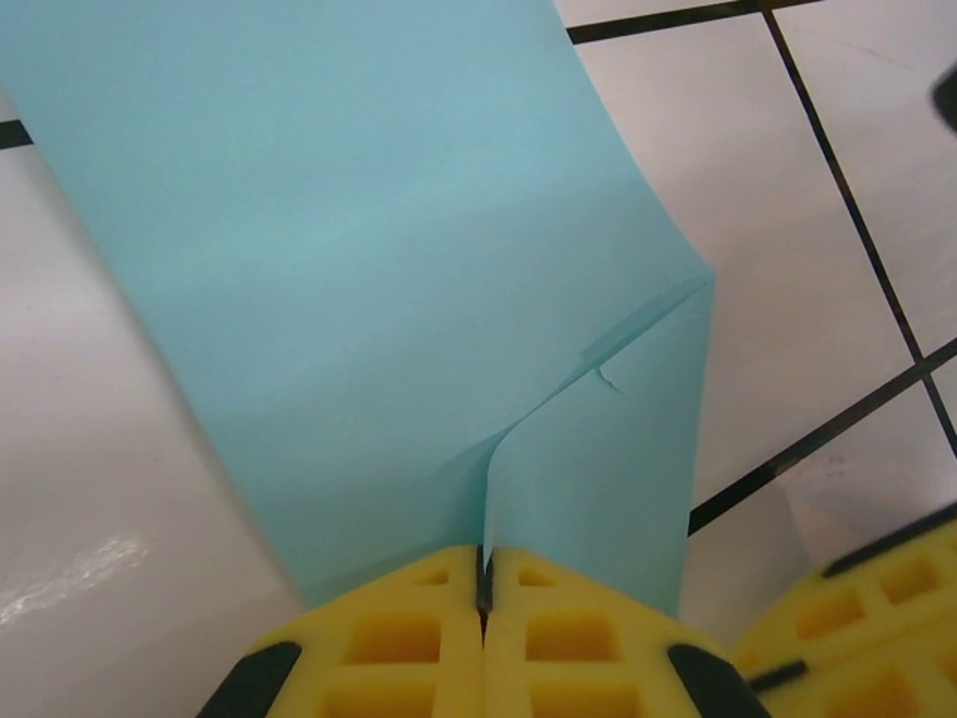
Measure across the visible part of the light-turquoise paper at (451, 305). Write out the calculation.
True size ≈ 10.7 cm
Opposite edges: (133, 305), (711, 305)
Size in the image = 711 - 133 = 578 px
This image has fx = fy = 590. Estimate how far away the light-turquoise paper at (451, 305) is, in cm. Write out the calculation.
Distance from the camera = focal length * true size / size in the image = 590 * 10.7 / 578 = 10.9 cm
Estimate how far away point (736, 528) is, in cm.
11.8
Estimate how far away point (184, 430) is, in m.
0.085
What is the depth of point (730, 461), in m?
0.120
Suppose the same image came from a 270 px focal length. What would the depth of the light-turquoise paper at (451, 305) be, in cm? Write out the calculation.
Distance from the camera = focal length * true size / size in the image = 270 * 10.7 / 578 = 5.0 cm
